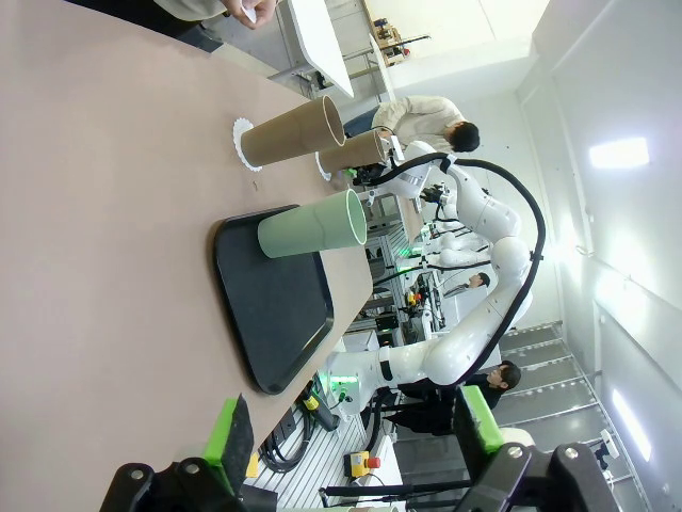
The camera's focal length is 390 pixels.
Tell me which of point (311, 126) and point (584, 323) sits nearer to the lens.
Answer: point (311, 126)
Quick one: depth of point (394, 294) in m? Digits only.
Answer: 2.52
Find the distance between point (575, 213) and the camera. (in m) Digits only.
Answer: 3.84
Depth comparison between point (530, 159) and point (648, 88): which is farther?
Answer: point (530, 159)
